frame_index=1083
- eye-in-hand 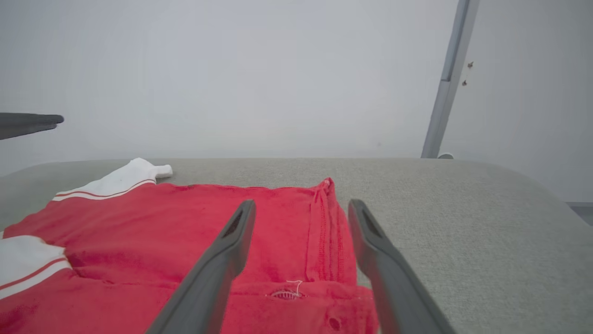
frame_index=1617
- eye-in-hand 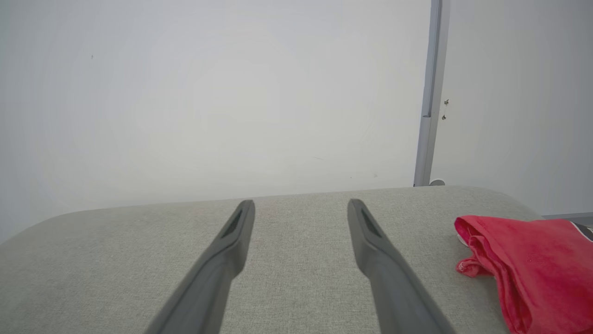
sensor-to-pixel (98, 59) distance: 50.9 centimeters.
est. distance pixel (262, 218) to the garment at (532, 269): 33.5 centimeters.
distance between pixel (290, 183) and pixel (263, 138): 14.8 centimeters.
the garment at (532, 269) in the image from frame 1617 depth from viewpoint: 19.5 centimeters.
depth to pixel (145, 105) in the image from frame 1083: 56.5 centimeters.
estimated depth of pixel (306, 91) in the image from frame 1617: 54.8 centimeters.
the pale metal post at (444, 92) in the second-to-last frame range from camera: 51.3 centimeters.
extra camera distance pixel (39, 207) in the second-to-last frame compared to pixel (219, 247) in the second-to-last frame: 26.1 centimeters.
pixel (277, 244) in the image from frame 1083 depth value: 22.9 centimeters.
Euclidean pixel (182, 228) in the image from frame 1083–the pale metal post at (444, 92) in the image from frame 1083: 58.5 centimeters.
